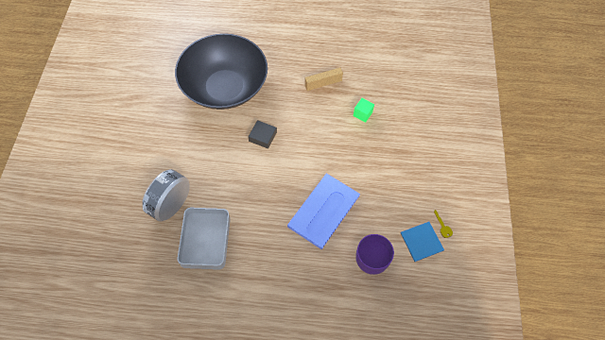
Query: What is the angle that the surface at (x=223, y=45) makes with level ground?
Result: 57°
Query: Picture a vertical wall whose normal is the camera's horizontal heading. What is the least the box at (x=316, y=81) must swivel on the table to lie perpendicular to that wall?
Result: 68°
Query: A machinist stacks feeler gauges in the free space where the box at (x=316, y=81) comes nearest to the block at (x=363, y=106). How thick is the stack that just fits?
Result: 0.068 meters
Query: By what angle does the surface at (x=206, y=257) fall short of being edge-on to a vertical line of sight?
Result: 90°
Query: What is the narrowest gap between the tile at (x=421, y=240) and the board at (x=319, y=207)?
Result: 0.094 meters
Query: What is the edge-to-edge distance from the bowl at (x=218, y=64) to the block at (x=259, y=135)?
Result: 0.039 meters
